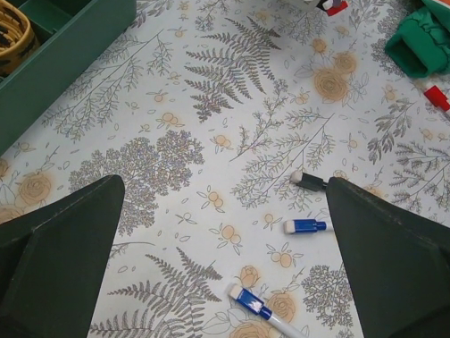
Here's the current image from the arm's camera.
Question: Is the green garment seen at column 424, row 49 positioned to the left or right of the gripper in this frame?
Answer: right

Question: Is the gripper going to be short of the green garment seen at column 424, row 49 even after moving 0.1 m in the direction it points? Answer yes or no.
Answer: yes

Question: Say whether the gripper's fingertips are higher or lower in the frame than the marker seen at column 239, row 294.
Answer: higher

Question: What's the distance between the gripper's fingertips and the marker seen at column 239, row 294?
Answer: 0.191 m

